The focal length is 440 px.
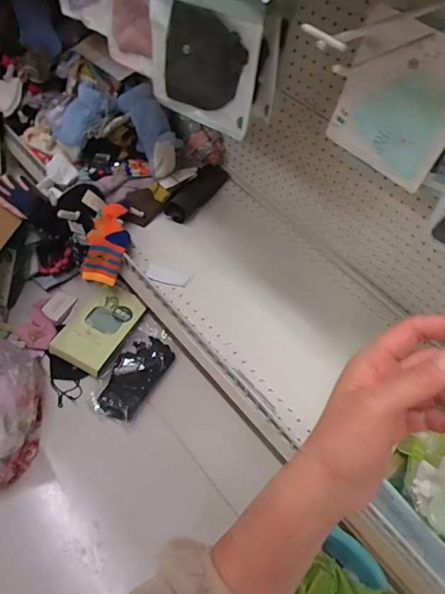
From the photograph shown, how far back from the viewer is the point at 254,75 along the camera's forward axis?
554 millimetres

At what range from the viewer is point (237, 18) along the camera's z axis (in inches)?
20.28

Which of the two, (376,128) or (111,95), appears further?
(111,95)

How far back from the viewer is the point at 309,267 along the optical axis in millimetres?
994

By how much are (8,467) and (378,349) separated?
28.73 inches

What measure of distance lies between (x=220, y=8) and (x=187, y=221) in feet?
1.777

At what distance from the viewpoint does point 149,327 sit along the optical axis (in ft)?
3.342

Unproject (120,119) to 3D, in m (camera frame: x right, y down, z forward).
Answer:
(-0.236, -0.409, 1.025)

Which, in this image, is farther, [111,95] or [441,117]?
[111,95]

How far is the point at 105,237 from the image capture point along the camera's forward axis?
3.046 ft

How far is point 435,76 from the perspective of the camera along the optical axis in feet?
1.583

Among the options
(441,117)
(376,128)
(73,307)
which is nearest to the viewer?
(441,117)

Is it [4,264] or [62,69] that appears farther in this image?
[62,69]

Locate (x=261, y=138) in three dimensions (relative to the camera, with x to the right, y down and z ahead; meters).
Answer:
(0.088, -0.362, 1.018)

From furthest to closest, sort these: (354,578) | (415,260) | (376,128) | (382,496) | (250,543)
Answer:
1. (415,260)
2. (354,578)
3. (382,496)
4. (376,128)
5. (250,543)

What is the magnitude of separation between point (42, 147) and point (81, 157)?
0.135 metres

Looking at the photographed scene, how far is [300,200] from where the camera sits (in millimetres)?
1034

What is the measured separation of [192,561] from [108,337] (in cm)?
72.0

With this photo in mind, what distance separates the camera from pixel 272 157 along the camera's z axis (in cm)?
103.6

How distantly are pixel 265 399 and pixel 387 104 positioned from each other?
0.512m

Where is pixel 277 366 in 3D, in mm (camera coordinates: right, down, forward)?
(107, 136, 864)

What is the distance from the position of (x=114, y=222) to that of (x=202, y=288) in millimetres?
237

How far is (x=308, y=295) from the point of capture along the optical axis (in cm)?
96.2
